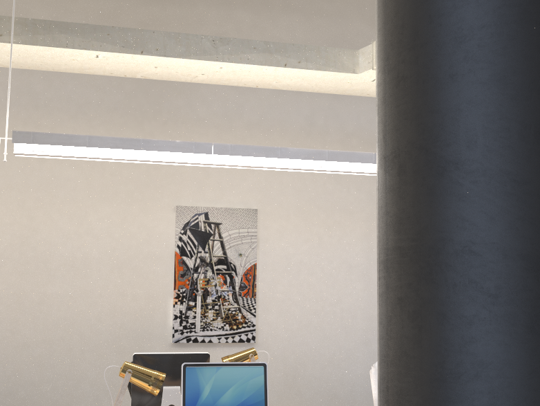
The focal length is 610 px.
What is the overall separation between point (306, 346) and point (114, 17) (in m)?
3.40

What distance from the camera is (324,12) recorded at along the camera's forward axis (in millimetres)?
5952

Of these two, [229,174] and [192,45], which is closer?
[192,45]

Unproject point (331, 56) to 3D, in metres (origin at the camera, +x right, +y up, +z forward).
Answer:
(0.42, 1.00, 4.24)

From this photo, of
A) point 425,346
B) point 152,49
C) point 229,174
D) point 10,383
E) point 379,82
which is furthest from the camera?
point 229,174

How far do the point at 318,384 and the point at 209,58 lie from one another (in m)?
3.06

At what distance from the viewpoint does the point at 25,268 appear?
5.04 m

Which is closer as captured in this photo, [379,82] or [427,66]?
[427,66]

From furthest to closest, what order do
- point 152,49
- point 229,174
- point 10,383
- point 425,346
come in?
point 229,174 > point 10,383 > point 152,49 > point 425,346

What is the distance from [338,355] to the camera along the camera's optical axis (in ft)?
18.2

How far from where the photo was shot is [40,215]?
512 centimetres

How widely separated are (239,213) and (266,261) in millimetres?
494

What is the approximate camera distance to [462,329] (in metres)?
1.04

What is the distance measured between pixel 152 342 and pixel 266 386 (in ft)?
6.72

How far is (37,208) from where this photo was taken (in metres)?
5.12

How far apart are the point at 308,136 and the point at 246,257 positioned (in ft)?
4.21

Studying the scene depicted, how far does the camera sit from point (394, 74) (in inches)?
48.2

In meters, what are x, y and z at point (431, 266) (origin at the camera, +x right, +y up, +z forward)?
(0.29, -0.11, 1.09)

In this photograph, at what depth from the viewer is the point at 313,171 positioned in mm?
4040

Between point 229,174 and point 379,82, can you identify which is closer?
point 379,82

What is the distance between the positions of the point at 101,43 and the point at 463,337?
3.41m

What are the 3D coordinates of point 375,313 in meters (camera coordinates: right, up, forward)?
(0.98, -1.03, 5.67)

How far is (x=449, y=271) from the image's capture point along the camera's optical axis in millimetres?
1065
